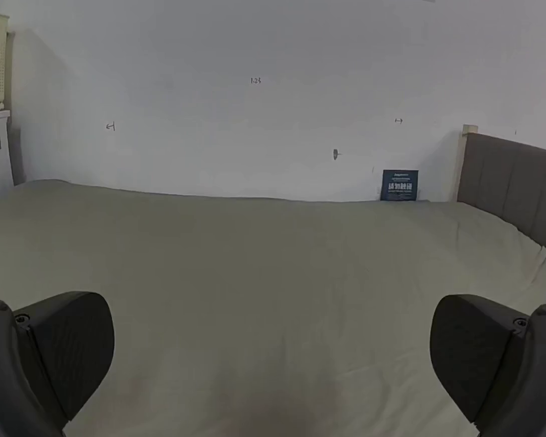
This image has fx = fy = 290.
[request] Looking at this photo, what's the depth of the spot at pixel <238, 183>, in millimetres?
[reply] 1159 millimetres
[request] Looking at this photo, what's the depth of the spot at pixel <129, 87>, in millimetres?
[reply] 1002 millimetres
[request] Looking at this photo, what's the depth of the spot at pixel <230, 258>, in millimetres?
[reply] 693 millimetres
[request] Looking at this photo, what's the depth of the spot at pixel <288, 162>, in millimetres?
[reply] 1130 millimetres
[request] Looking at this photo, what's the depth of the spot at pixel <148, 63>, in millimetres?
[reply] 965 millimetres
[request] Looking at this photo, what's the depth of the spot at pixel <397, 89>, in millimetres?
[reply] 1013 millimetres
